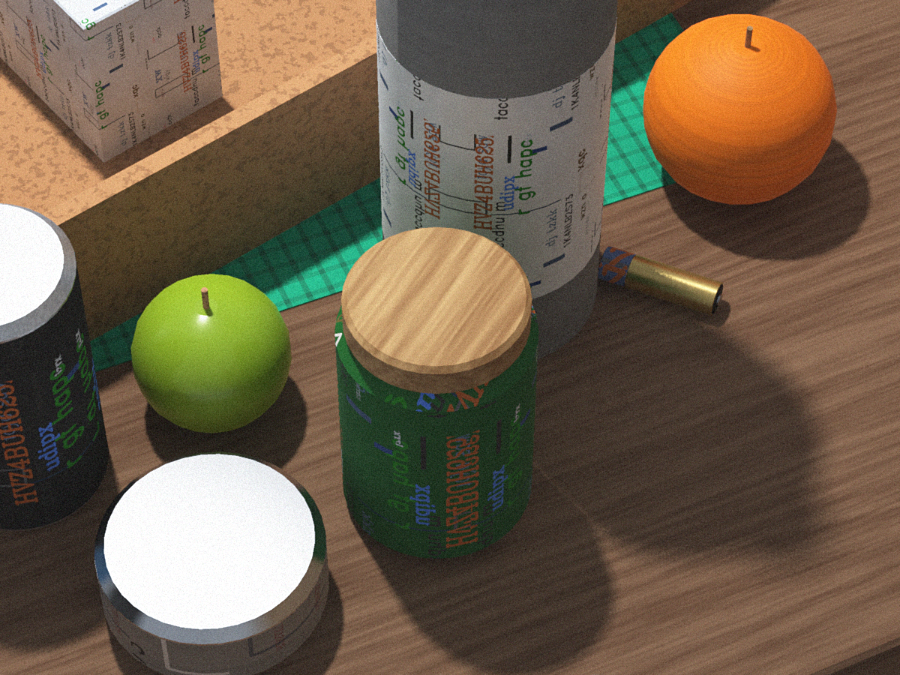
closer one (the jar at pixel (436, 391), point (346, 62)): jar at pixel (436, 391)
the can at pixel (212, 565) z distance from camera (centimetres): 93
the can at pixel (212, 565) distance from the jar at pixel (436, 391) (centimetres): 11
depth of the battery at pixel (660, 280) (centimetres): 105
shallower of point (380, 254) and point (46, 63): point (380, 254)
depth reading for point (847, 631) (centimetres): 96
